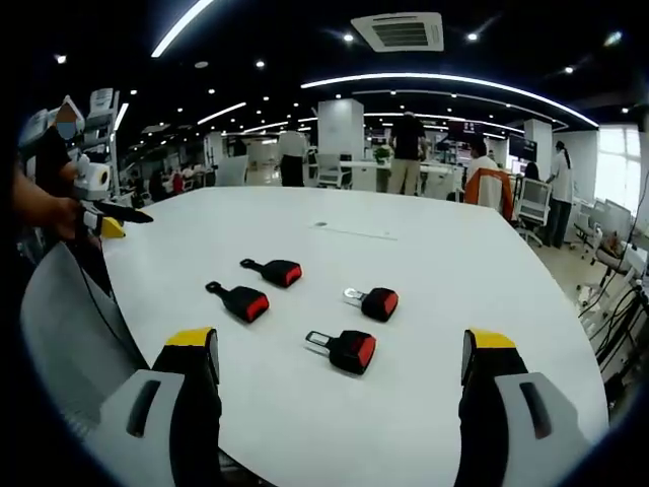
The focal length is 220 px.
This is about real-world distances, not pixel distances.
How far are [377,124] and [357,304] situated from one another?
652.6cm

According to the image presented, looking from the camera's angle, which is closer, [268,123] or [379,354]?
[379,354]

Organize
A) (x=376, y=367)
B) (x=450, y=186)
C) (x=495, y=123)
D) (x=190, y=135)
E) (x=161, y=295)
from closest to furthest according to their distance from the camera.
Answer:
(x=376, y=367) → (x=161, y=295) → (x=450, y=186) → (x=495, y=123) → (x=190, y=135)

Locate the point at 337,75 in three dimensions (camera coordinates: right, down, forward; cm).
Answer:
(11.8, -352.7, 366.5)

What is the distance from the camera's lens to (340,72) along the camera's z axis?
3553 mm

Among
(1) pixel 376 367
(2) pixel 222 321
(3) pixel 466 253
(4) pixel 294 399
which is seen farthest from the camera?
(3) pixel 466 253

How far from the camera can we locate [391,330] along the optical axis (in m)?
0.280

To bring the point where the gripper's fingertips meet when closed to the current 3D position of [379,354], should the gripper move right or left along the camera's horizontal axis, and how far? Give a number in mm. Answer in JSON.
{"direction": "right", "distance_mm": 57}

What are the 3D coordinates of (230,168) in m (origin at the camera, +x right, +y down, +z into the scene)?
(-0.883, -0.611, 1.663)

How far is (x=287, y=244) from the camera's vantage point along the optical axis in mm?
574

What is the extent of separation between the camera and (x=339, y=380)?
0.207 meters

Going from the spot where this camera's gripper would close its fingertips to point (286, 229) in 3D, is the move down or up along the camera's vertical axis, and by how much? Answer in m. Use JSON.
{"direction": "up", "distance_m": 0.091}

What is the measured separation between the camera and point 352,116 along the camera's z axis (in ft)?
15.356

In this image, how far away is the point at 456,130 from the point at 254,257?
4.021 metres

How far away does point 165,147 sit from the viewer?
440.0cm

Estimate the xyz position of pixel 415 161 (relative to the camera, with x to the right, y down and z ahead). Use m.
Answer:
(1.195, -1.102, 2.776)

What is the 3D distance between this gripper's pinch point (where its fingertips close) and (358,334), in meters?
0.134

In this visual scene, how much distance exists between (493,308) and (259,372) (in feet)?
1.250

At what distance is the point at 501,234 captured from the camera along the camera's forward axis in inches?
23.45

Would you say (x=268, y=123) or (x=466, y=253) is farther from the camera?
(x=268, y=123)

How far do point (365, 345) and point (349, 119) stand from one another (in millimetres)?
5412

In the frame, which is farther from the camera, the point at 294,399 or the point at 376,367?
the point at 376,367

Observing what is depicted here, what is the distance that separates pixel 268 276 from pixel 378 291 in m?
0.206

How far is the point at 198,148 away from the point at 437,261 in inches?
279.81

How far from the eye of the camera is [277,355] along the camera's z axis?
0.793 ft

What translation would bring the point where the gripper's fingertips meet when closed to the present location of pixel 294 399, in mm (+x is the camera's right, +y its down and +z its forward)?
(-44, 112, 58)

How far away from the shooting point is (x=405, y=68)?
10.120 feet
